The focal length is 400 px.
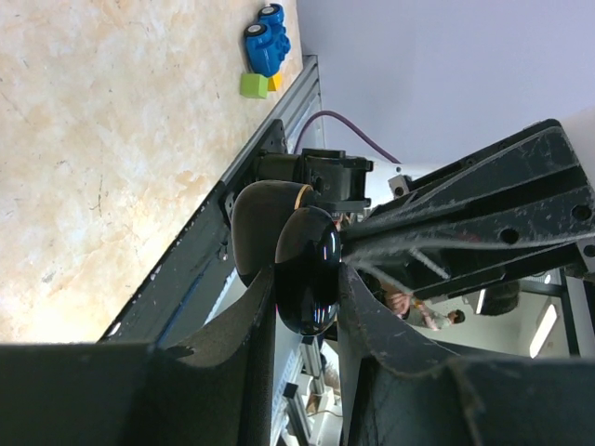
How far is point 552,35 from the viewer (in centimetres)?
59.6

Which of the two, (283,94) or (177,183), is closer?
(177,183)

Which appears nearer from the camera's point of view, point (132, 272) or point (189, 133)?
point (132, 272)

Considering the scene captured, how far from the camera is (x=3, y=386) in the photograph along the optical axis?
0.032m

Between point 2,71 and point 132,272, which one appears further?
point 132,272

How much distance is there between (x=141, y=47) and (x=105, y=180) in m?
0.114

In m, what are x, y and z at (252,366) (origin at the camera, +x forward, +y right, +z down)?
(0.073, -0.008, 0.026)

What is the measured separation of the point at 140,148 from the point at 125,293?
0.126 m

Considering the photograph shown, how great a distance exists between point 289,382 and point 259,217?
752 millimetres

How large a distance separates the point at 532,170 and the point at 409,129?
0.632m

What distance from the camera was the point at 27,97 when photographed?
246 mm

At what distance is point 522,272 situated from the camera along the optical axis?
207 millimetres

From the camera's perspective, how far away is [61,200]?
278 mm

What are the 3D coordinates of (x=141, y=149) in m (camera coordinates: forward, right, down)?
(0.347, -0.133, -0.063)

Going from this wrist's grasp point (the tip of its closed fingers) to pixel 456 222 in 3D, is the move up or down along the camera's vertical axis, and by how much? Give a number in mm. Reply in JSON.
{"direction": "up", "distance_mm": 20}

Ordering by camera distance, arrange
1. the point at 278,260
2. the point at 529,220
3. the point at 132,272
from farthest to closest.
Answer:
the point at 132,272 → the point at 529,220 → the point at 278,260

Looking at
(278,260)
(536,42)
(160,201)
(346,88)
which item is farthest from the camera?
(346,88)

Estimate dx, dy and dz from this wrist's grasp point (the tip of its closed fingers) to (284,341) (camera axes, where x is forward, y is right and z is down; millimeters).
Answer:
(611, -29, 205)

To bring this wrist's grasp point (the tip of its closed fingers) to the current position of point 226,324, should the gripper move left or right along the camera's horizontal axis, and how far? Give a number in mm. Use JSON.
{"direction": "left", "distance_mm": 20}

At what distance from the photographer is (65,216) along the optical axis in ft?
0.929

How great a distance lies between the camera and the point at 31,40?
0.243 metres

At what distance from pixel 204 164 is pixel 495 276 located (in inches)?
12.80

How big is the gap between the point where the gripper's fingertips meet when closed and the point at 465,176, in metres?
0.094

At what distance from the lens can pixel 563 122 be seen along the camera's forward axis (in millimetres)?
197

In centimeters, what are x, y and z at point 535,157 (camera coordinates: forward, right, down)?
(18.5, 11.2, -3.1)

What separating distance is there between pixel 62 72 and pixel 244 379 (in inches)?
10.97

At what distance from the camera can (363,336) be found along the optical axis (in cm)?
8.2
